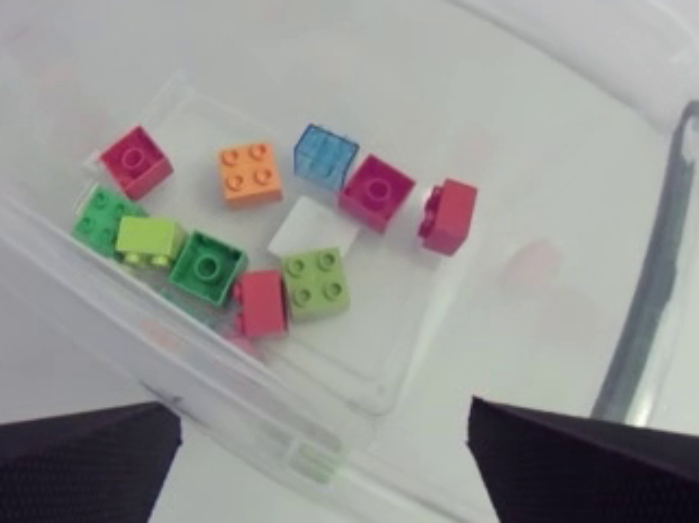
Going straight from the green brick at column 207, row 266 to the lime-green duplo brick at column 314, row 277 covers 57 mm.
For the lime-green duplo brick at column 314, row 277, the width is 31 mm.
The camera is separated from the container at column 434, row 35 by 421 mm.
